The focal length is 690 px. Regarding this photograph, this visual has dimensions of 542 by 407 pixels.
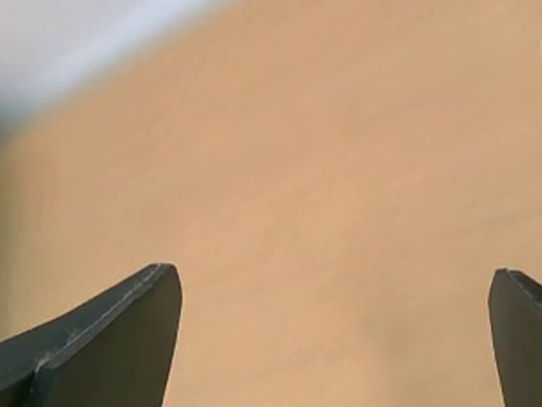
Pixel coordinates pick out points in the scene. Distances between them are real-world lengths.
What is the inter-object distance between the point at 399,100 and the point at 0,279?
47.5 cm

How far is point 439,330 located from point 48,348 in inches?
14.19

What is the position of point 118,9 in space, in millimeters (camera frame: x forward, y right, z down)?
(663, -142, -182)

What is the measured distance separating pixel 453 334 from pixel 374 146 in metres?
0.149

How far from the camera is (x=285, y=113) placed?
1.832 ft

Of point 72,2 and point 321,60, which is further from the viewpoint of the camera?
point 72,2

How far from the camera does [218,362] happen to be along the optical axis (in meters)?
0.532

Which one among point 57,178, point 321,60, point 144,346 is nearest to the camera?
point 144,346

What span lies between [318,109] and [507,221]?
18.4 cm

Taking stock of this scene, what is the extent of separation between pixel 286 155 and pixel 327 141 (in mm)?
38

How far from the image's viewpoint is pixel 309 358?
1.580 feet

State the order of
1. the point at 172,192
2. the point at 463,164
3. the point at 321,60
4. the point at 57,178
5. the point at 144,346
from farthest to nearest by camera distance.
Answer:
the point at 57,178, the point at 172,192, the point at 321,60, the point at 463,164, the point at 144,346

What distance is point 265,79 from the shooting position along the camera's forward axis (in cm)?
58.2

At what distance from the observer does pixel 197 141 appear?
614 mm

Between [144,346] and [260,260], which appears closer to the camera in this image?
[144,346]

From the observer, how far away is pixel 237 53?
61.2 cm

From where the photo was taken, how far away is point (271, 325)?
1.674 feet

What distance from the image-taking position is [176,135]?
63.2 cm

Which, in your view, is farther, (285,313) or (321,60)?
(321,60)

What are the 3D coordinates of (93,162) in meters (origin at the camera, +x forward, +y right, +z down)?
(0.699, -0.173, -0.041)

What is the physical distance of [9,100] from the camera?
0.773m

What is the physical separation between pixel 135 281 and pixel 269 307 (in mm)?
387

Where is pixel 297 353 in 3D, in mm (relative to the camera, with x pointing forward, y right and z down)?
(489, 19, 106)
